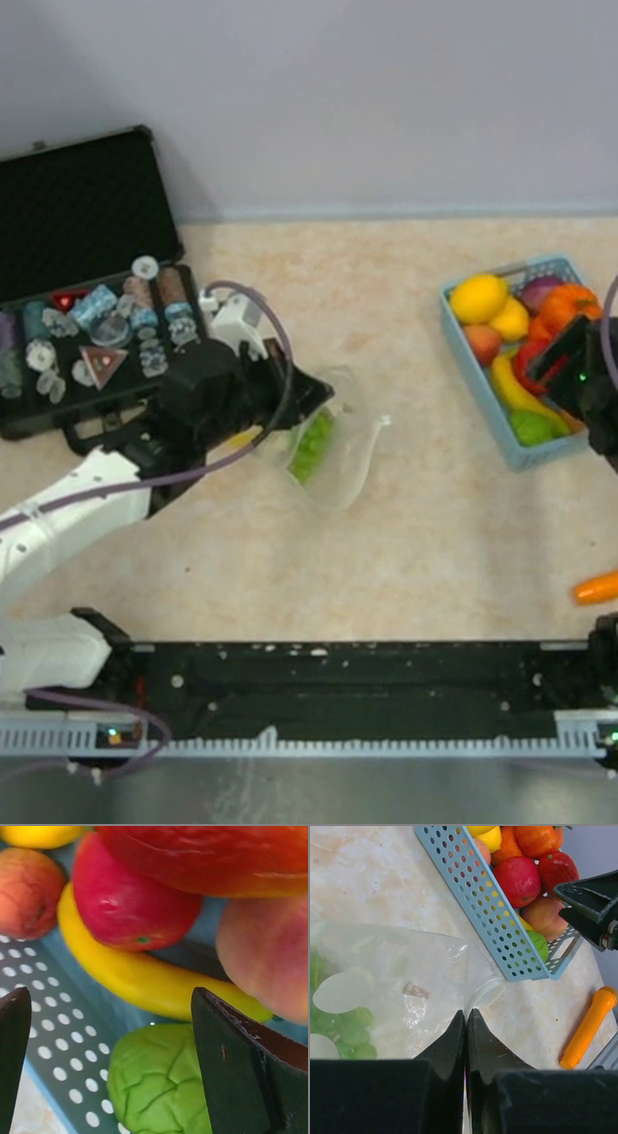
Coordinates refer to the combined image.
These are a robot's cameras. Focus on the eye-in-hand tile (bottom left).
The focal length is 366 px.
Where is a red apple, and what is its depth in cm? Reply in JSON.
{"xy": [131, 905], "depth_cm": 17.9}
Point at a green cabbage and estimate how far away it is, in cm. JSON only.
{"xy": [159, 1086], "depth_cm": 18.0}
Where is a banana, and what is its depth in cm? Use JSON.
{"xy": [133, 976], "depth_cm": 21.5}
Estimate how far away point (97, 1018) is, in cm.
26.3
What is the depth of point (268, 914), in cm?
15.6
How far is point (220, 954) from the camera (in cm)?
18.3
